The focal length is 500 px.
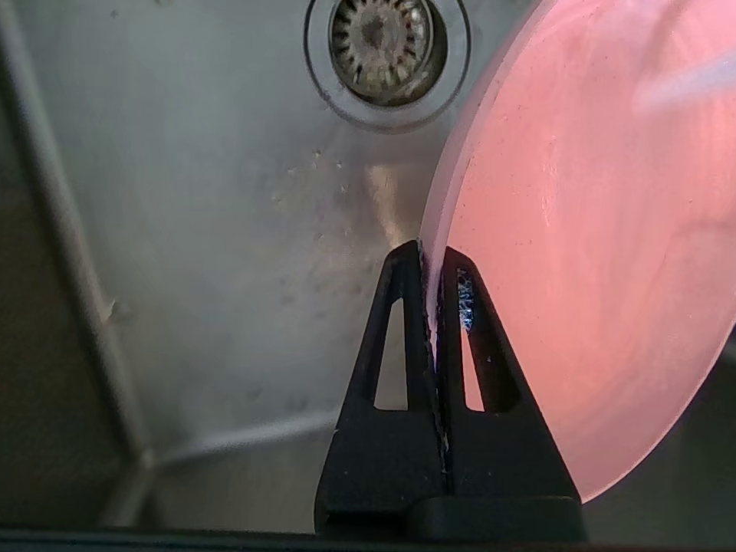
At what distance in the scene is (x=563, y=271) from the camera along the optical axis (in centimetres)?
18.9

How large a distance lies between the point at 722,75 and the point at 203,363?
1.124 feet

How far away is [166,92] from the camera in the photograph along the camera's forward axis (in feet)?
1.076

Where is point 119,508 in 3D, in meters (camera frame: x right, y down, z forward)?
(-0.160, 0.150, 0.319)

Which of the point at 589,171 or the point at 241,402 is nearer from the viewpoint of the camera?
the point at 589,171

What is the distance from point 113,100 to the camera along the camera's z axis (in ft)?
1.059

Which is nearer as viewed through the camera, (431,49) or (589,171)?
(589,171)

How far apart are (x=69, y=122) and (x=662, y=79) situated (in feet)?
1.080

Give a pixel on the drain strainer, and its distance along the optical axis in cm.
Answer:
(385, 39), 34.8 cm

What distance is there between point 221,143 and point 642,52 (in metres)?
0.260

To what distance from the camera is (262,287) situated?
1.197 feet

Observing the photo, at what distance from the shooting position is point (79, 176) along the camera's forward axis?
12.85 inches

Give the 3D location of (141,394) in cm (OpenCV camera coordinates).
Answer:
(-16.5, 8.7, 36.4)

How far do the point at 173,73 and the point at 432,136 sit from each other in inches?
7.12

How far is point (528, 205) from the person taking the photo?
0.564 ft

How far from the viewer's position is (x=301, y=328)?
14.81 inches

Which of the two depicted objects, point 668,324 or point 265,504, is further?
point 265,504

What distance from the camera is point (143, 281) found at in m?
0.348
